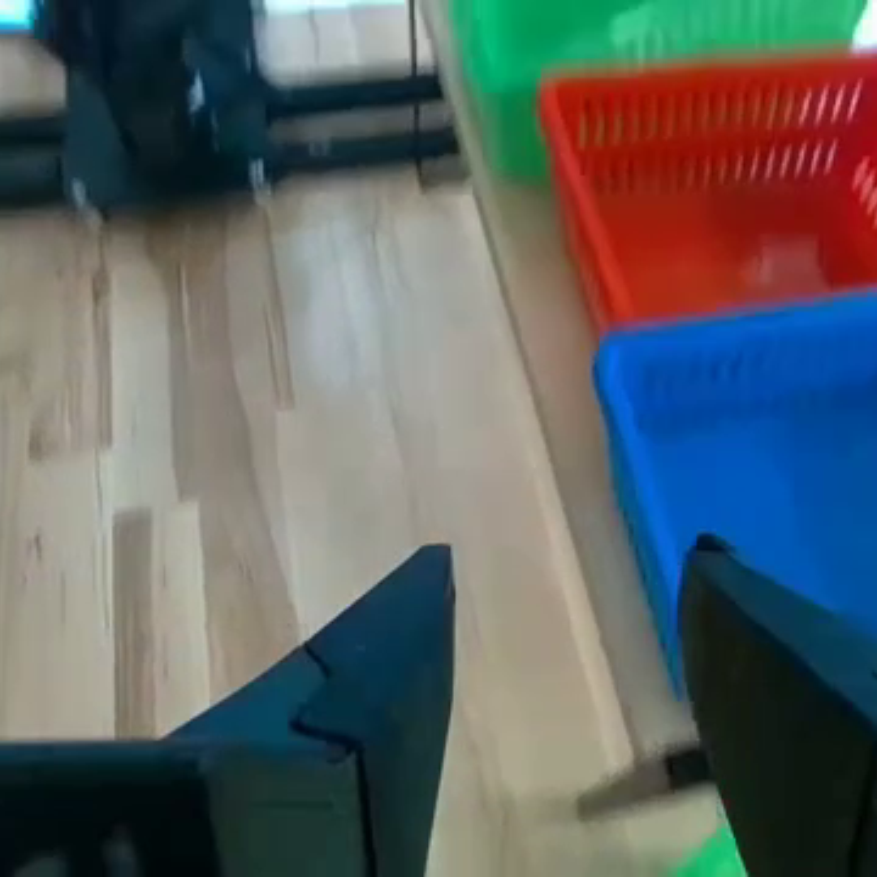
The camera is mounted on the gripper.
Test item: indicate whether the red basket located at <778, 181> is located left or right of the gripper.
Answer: right
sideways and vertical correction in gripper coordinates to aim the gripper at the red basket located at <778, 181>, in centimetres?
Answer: 11.3 to the right, then 4.0 up
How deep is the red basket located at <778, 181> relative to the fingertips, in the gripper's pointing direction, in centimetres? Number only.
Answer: 27.9
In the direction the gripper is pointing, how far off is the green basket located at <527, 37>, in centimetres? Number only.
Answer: 28.3
